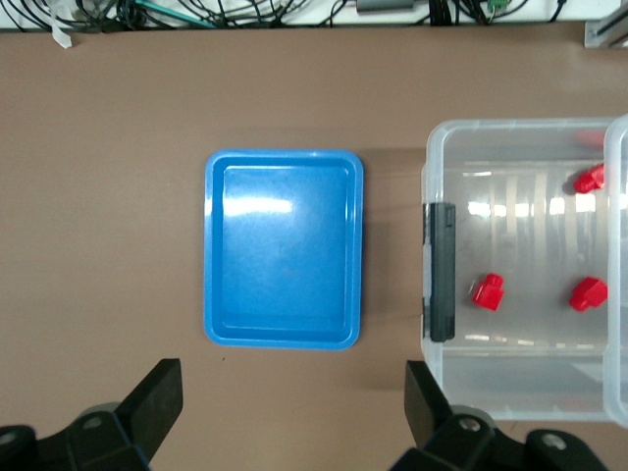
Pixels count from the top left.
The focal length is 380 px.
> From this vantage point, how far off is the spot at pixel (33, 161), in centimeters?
67.4
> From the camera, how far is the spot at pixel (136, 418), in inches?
4.5
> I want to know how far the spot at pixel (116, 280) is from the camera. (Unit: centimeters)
67.5
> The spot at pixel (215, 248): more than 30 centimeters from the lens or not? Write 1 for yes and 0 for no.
1
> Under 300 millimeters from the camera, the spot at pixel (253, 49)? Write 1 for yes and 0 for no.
0
